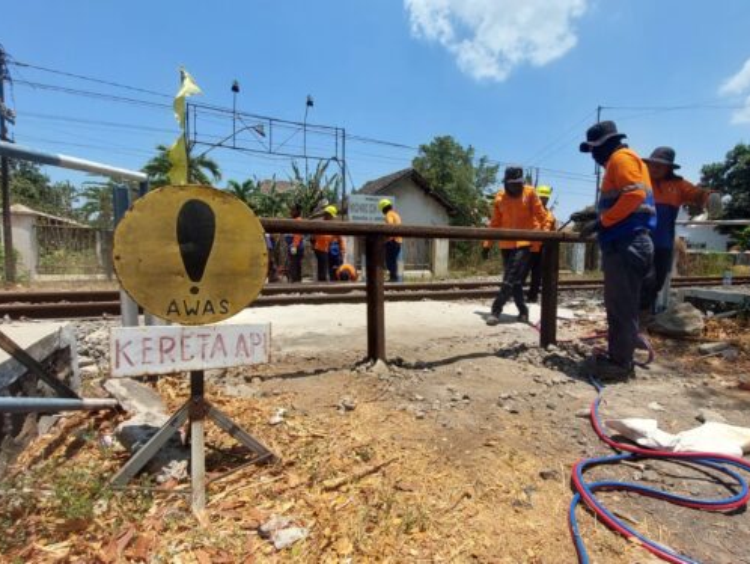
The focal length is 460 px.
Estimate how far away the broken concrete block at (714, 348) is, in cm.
446.5
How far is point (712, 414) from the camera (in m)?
2.820
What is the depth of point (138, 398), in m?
2.510
